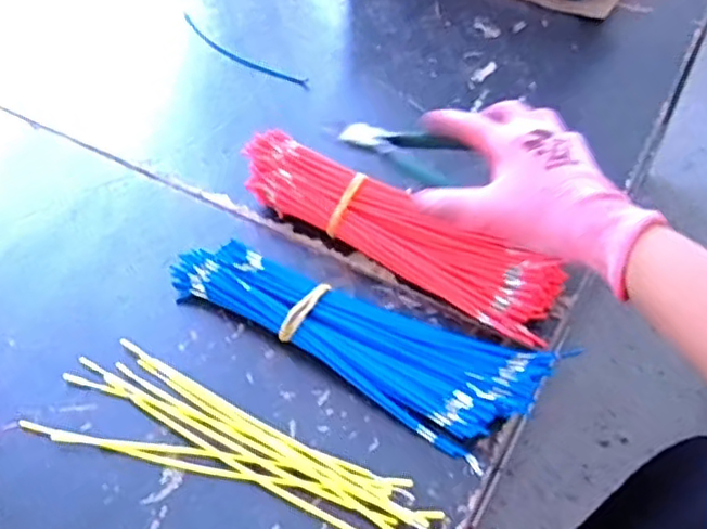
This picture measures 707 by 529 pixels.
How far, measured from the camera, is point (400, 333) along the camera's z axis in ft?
1.627

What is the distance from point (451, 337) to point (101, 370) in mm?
229

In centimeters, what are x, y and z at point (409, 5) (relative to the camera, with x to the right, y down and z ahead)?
(6.0, -27.6, 80.1)

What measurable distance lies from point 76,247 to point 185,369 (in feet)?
0.470

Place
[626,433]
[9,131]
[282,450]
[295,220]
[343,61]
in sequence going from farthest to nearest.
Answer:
[626,433] > [343,61] > [9,131] > [295,220] > [282,450]

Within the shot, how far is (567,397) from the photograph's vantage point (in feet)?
3.777

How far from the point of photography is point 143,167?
24.21 inches

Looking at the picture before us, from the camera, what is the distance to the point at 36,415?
0.466m

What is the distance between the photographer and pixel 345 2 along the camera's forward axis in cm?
80.8

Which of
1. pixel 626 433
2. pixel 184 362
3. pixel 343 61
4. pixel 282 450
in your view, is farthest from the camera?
pixel 626 433

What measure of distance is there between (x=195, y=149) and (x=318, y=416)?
0.275 metres

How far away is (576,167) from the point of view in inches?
17.56

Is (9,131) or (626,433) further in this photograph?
(626,433)

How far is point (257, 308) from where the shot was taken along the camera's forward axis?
0.501m

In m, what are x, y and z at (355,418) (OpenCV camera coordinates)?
(0.001, 0.097, 0.469)

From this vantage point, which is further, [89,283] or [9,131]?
[9,131]

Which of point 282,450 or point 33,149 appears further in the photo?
point 33,149

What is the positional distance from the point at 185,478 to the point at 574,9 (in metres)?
0.619

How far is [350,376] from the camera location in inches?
18.88

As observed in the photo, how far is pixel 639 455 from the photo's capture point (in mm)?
1054

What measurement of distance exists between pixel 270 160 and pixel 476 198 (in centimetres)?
18.3

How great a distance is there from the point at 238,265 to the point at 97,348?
108 mm

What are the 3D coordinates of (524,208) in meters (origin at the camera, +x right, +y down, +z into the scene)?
(0.098, -0.032, 0.431)
